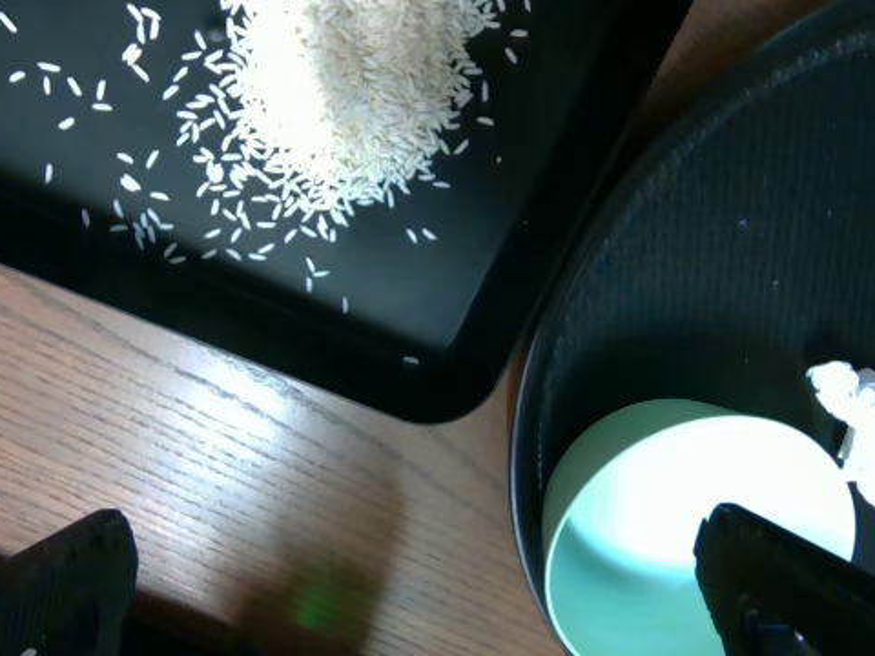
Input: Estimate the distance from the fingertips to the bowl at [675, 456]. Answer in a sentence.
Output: The straight-line distance between the gripper tips and the bowl is 0.195 m.
